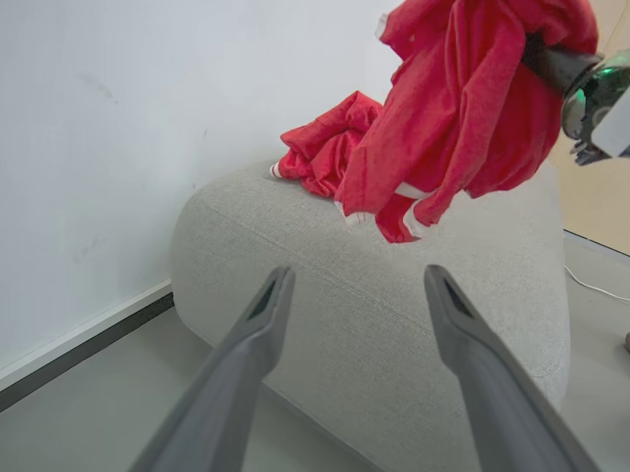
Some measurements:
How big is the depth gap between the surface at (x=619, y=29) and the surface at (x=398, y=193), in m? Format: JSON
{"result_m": 0.813}
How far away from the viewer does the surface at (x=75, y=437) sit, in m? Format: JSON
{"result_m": 0.478}
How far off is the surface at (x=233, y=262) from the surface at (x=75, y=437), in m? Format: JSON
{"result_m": 0.366}
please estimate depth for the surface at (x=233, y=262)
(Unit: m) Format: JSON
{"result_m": 0.422}
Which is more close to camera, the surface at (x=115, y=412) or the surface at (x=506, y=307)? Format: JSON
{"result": "surface at (x=506, y=307)"}
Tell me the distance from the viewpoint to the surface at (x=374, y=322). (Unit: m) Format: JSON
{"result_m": 0.341}
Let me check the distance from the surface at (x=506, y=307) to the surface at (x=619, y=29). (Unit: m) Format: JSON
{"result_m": 1.471}
